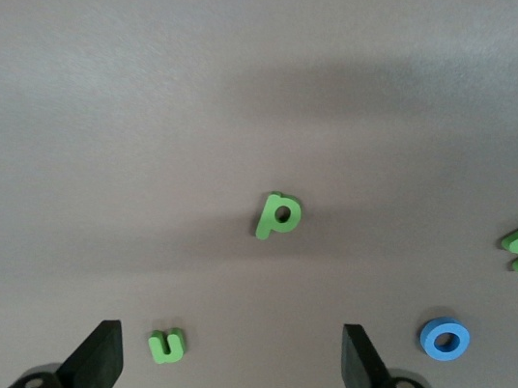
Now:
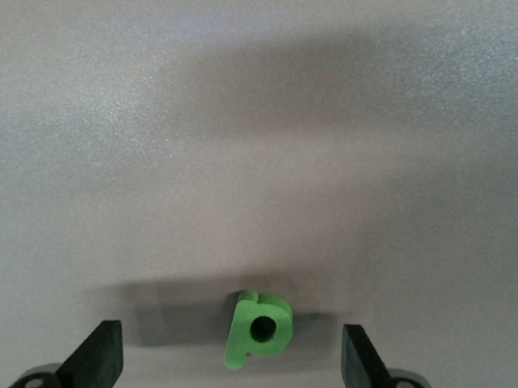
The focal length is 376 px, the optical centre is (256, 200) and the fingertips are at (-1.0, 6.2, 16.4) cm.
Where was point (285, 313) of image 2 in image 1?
[297, 204]
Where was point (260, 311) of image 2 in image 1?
[282, 202]
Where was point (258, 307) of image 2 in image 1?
[281, 199]
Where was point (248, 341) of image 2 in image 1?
[273, 222]
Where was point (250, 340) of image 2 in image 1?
[274, 221]
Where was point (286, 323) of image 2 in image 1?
[297, 210]
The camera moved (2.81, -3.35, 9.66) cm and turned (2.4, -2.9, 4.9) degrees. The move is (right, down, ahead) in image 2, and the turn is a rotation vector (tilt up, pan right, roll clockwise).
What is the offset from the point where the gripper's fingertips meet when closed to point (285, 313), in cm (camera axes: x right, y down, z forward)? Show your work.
Same point in image 1: (297, 204)
Lens distortion: small
Corrected for the turn = (297, 204) rotated by (-2.4, 2.9, -4.9) degrees = (317, 215)
Disparity in y = 215 − 313 = -98 px
Pixels from centre = 215 − 200 = 15 px
Depth = (focal length × move down − pixels from centre × move ahead) ÷ disparity = (376 × (-3.35) − 15 × 9.66) ÷ (-98) = (-1259.6 − 144.9) ÷ (-98) = -1404.5 ÷ (-98) = 14.3 cm
Right of the camera = (x − centre x) × depth ÷ focal length = (285 − 256) × 14.3 ÷ 376 = 1.1 cm
Down from the camera = (y − centre y) × depth ÷ focal length = (313 − 200) × 14.3 ÷ 376 = 4.3 cm
From the fingertips = (right, down, depth) − fingertips = (1.1, 4.3, 14.3) − (-1.0, 6.2, 16.4) = (2.1, -1.9, -2.1) cm
Is that point where the fingertips would close? no
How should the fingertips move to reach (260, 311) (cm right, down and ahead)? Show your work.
Same point in image 1: (282, 202)
Lens distortion: small
Corrected for the turn = (282, 202) rotated by (-2.4, 2.9, -4.9) degrees = (302, 215)
Disparity in y = 215 − 311 = -96 px
Pixels from centre = 215 − 200 = 15 px
Depth = (focal length × move down − pixels from centre × move ahead) ÷ disparity = (376 × (-3.35) − 15 × 9.66) ÷ (-96) = (-1259.6 − 144.9) ÷ (-96) = -1404.5 ÷ (-96) = 14.6 cm
Right of the camera = (x − centre x) × depth ÷ focal length = (260 − 256) × 14.6 ÷ 376 = 0.2 cm
Down from the camera = (y − centre y) × depth ÷ focal length = (311 − 200) × 14.6 ÷ 376 = 4.3 cm
From the fingertips = (right, down, depth) − fingertips = (0.2, 4.3, 14.6) − (-1.0, 6.2, 16.4) = (1.2, -1.9, -1.8) cm
Is that point where the fingertips would close? no
